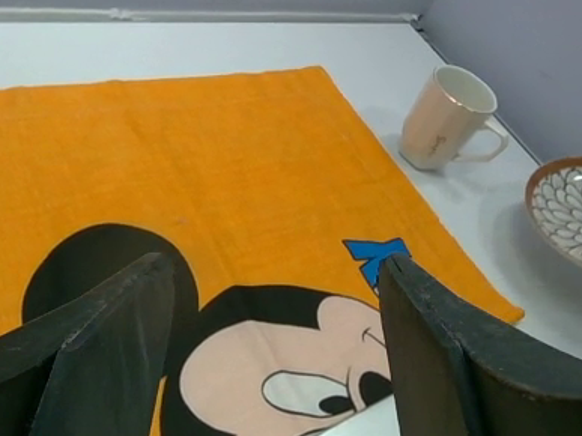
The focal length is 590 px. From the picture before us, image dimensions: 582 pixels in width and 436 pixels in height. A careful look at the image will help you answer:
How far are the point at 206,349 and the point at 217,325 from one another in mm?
24

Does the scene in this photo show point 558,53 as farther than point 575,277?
Yes

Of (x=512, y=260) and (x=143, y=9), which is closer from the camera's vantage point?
(x=512, y=260)

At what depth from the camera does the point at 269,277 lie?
1.758 feet

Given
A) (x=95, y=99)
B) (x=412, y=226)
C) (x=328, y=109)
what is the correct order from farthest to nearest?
1. (x=328, y=109)
2. (x=412, y=226)
3. (x=95, y=99)

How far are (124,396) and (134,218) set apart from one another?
429 millimetres

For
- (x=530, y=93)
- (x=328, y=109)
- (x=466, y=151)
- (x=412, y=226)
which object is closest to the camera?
(x=412, y=226)

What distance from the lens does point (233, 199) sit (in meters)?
0.580

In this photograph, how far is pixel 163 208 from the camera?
542 millimetres

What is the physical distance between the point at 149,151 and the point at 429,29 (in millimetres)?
652

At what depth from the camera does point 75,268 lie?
47.4 cm

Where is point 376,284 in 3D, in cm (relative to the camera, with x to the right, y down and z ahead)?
(8.4, 6.5, 57.8)

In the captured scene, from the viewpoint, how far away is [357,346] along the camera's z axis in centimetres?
52.6

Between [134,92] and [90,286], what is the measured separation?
0.807ft

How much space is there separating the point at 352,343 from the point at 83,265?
0.239 m

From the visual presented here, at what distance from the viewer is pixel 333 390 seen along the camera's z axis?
490mm

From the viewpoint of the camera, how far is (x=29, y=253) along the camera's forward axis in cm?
47.0

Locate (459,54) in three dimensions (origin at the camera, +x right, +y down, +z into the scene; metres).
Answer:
(0.287, -0.279, 0.989)

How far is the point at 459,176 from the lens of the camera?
0.747 meters

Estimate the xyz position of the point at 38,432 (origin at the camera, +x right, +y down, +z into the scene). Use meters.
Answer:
(-0.032, 0.027, 0.075)

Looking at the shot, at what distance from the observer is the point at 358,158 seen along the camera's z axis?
0.693 metres

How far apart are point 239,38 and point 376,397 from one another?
495 mm

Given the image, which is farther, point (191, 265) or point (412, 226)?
point (412, 226)
